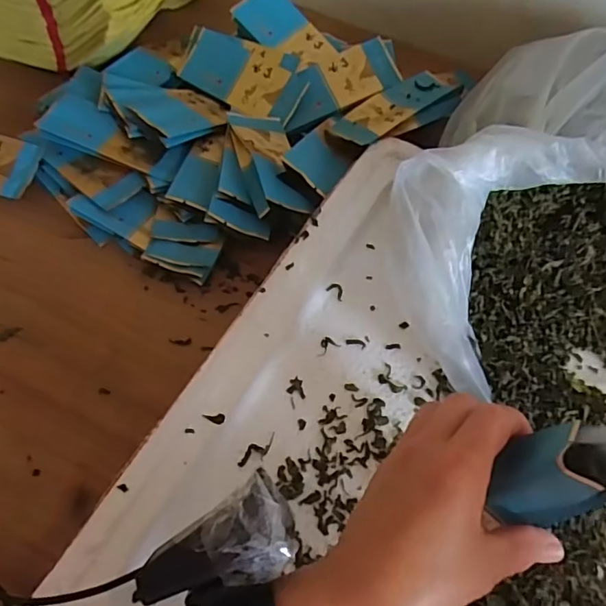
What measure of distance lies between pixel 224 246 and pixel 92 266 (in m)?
0.112

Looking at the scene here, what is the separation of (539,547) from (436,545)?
0.219 ft

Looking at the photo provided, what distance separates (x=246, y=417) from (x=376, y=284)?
6.02 inches

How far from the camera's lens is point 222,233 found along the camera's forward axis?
0.448 m

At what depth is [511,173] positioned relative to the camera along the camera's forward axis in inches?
13.49

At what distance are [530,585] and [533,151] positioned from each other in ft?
0.866

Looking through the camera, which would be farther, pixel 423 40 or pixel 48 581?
pixel 423 40

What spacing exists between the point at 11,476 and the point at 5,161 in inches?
11.27

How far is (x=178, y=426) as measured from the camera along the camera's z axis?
33.5 cm

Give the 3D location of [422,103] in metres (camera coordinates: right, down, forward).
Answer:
(0.113, -0.188, 0.496)

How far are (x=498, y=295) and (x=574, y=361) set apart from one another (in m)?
0.078

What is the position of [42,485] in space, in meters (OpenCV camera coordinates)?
(-0.177, 0.124, 0.358)

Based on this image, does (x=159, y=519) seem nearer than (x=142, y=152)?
Yes

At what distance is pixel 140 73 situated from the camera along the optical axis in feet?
1.805

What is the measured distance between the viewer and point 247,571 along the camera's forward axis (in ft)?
0.802

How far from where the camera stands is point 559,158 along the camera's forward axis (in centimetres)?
33.0

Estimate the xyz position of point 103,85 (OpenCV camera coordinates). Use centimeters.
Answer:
(-19.2, -20.9, 50.6)

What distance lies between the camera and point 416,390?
1.261ft

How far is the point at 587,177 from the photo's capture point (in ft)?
1.080

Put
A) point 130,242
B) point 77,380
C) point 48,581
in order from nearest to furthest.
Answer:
point 48,581, point 77,380, point 130,242

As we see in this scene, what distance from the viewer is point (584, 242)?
0.405 m

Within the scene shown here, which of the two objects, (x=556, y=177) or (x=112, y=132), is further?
(x=112, y=132)

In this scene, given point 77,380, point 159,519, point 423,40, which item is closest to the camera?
point 159,519
